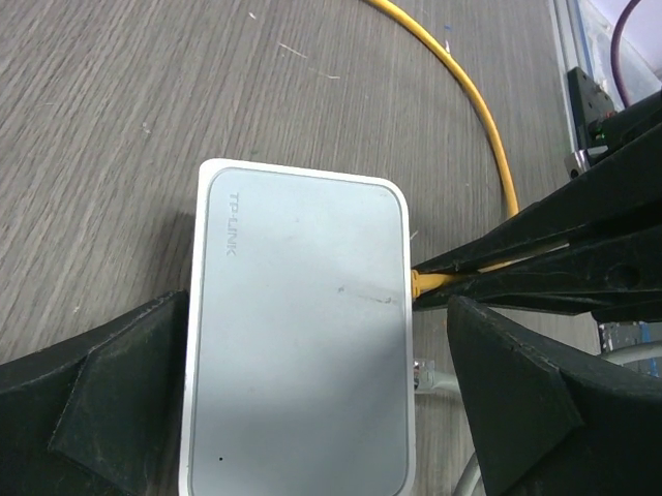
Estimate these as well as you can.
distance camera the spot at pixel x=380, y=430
13.0 cm
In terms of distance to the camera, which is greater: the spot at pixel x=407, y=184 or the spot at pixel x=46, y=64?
the spot at pixel x=407, y=184
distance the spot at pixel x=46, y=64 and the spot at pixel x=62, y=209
5.5 cm
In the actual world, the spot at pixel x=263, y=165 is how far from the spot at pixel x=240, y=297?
4.2 cm
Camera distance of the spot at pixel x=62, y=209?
14.0 cm
